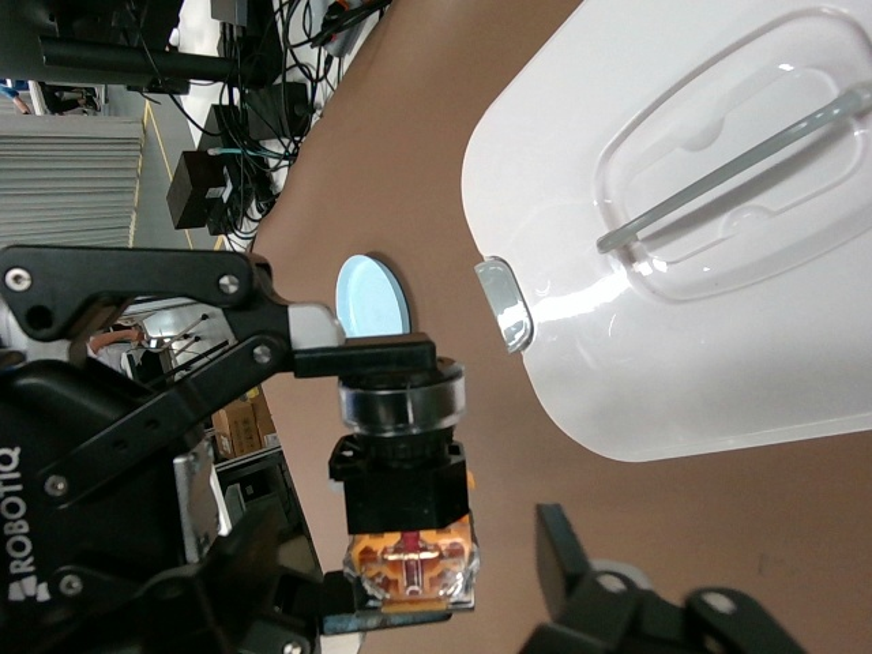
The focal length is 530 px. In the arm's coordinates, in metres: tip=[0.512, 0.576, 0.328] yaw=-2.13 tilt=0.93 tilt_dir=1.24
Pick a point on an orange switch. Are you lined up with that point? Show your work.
Orange switch: at (403, 470)
Spot straight below the gripper: (404, 521)
Offset right in the picture ≈ 0.001 m
Offset up in the picture ≈ 0.019 m
Picture right, in the arm's axes = (cos(yaw), sin(yaw)) = (cos(-2.13), sin(-2.13)) = (-0.531, -0.848)
Picture up, in the arm's axes = (-sin(yaw), cos(yaw)) = (0.848, -0.531)
Move = offset right × picture right + offset up × picture up = 0.001 × (-0.531, -0.848) + 0.019 × (0.848, -0.531) = (0.016, -0.011) m
Target = tip + move = (0.512, 0.576) + (0.016, -0.011) = (0.528, 0.565) m
Distance to move = √(0.016² + (-0.011)²) = 0.019 m
Lined up (within 0.02 m)? 0.019 < 0.02, so yes
